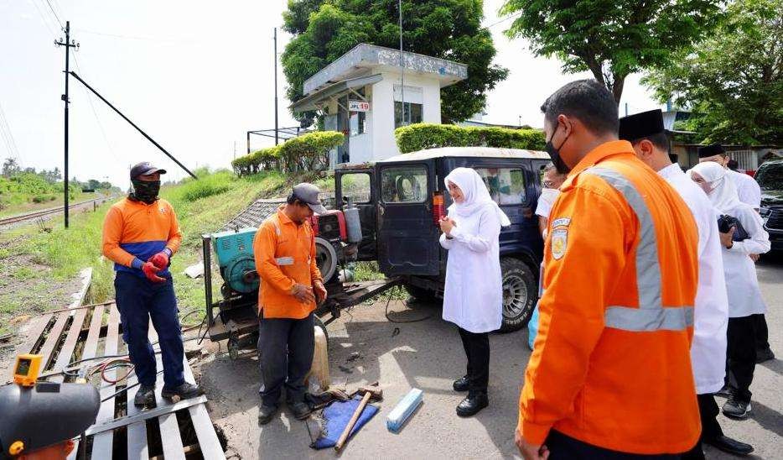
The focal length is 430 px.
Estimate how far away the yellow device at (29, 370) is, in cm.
174.7
